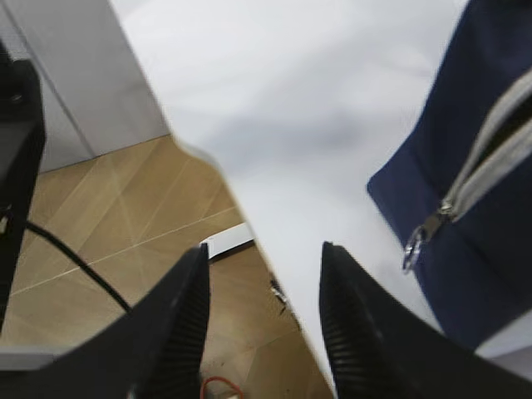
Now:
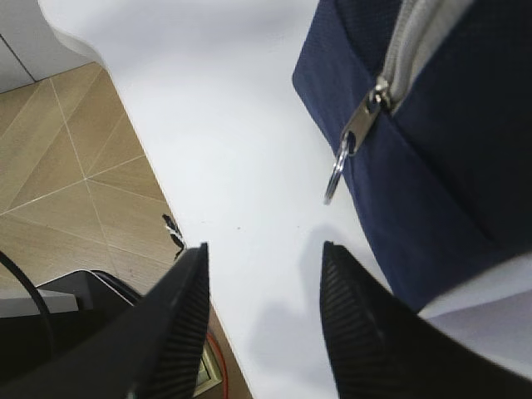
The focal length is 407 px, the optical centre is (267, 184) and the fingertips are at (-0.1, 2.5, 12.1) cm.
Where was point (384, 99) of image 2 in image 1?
[448, 213]
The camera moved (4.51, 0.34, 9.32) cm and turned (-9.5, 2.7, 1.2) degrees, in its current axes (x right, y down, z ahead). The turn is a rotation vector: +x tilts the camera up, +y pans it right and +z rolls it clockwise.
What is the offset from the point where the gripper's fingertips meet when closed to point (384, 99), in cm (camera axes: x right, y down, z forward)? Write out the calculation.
In image 1: (448, 213)
Lens distortion: small
Without the rotation = (448, 213) rotated by (9.5, -2.7, -1.2) degrees = (426, 142)
Shift in y = 142 - 99 = 43 px
Pixels from centre = 142 - 184 = -42 px
Depth = (focal length * move down - pixels from centre * move ahead) / shift = (407 * 0.34 - (-42) * 9.32) / 43 = (138.38 - (-391.44)) / 43 = 529.82 / 43 = 12.3 cm
Right of the camera = (x - centre x) * depth / focal length = (384 - 267) * 12.3 / 407 = 3.5 cm
Down from the camera = (y - centre y) * depth / focal length = (99 - 184) * 12.3 / 407 = -2.6 cm
Offset = (right, down, depth) - fingertips = (3.5, -2.6, 12.3) - (-0.1, 2.5, 12.1) = (3.6, -5.1, 0.2) cm
Is that point where the fingertips would close? no
